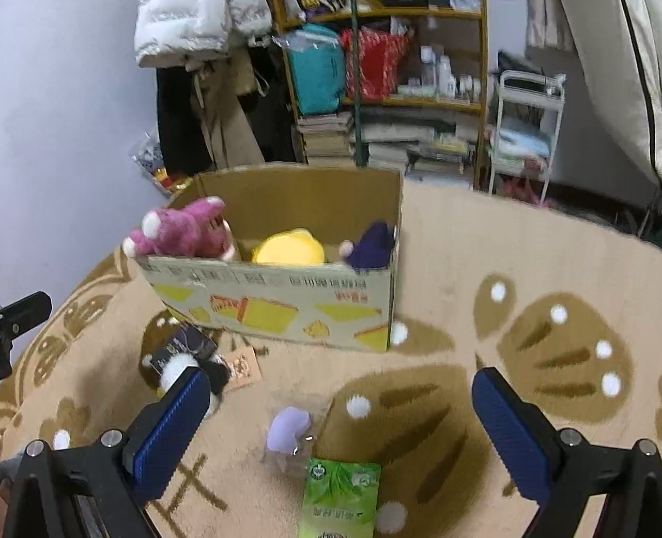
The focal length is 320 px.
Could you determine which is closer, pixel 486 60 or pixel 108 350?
pixel 108 350

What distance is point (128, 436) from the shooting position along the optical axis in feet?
0.20

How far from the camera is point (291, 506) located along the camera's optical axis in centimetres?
19.9

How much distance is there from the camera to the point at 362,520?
16.6 centimetres

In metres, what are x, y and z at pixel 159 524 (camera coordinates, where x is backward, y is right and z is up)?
(-0.179, -0.152, -0.219)

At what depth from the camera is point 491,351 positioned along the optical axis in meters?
0.27

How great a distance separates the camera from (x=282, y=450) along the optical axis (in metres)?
0.21

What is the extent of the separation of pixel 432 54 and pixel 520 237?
838 mm

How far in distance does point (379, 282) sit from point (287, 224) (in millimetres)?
198

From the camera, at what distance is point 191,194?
34.8cm

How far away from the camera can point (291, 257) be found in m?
0.32

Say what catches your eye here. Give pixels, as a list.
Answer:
- cream recliner [653, 65]

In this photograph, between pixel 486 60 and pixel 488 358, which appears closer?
pixel 488 358

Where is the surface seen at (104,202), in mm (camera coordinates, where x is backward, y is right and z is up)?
(-1018, -905, 270)

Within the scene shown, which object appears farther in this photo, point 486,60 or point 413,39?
point 413,39

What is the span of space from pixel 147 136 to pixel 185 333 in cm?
116.3

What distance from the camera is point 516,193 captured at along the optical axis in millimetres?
1025

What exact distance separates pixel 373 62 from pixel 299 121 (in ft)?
1.16
